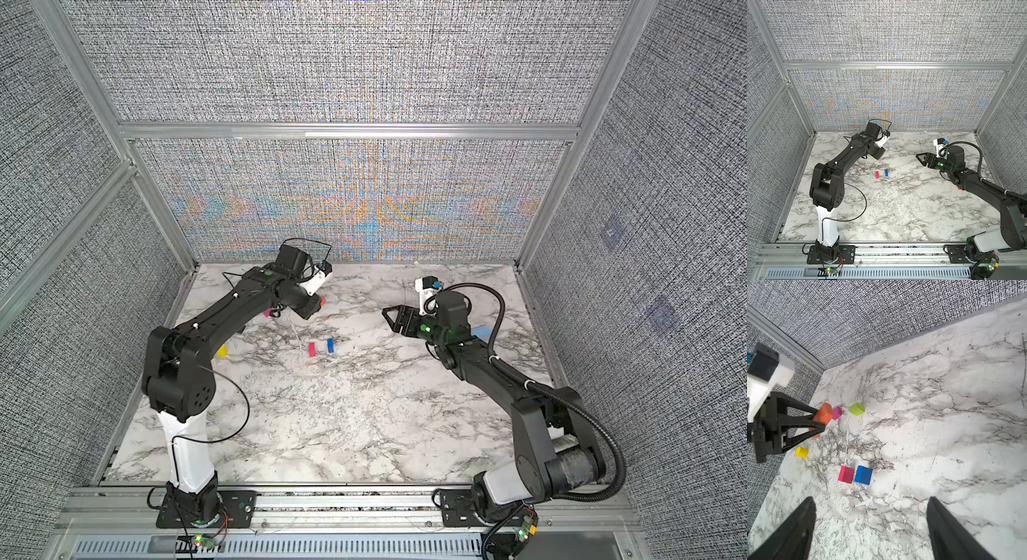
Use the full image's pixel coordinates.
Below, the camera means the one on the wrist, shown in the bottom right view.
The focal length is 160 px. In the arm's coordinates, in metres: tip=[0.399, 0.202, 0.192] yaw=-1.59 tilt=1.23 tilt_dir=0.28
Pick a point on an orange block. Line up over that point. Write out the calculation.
Orange block: at (824, 416)
Spot straight below the gripper: (957, 526)
Error right in the picture: about -0.132 m
Error up in the picture: about 0.150 m
Picture right, in the arm's axes = (cos(yaw), sin(yaw)) = (cos(-1.59), sin(-1.59)) = (-0.019, -1.000)
Picture up, in the arm's axes = (-sin(yaw), cos(yaw)) = (1.000, -0.019)
Move = error right * picture right + error up * picture up = -0.132 * (-0.019, -1.000) + 0.150 * (1.000, -0.019) = (0.153, 0.129) m
Goal = tip + move = (0.399, 0.202) + (0.153, 0.129) = (0.552, 0.331) m
Length of the move = sqrt(0.153^2 + 0.129^2) = 0.200 m
Lined up before the move (within 0.02 m)? 0.200 >= 0.02, so no
